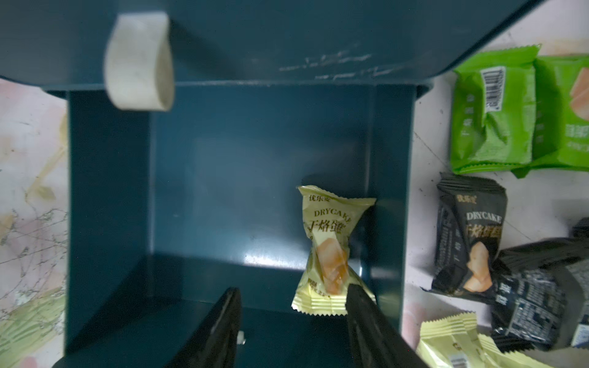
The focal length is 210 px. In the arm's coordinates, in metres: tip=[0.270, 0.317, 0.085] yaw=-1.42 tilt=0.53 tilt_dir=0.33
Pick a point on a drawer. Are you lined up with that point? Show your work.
Drawer: at (207, 191)
Going straight down, the gripper lands at: (301, 255)
Offset right in the image ≈ -0.078 m
Offset up in the image ≈ 0.046 m
Image right, in the arm's axes = (cos(yaw), sin(yaw)) = (cos(-1.42), sin(-1.42)) = (0.150, -0.989)
Image up, in the arm's axes = (-sin(yaw), cos(yaw)) = (0.989, 0.150)
Move = offset right × image right + offset up × image up = -0.078 × (0.150, -0.989) + 0.046 × (0.989, 0.150) = (0.034, 0.084) m
New position = tip + move = (0.270, 0.317) + (0.034, 0.084) = (0.304, 0.401) m
Length of the move = √(0.034² + 0.084²) = 0.091 m
Lined up (within 0.02 m)? 0.091 ≥ 0.02, so no
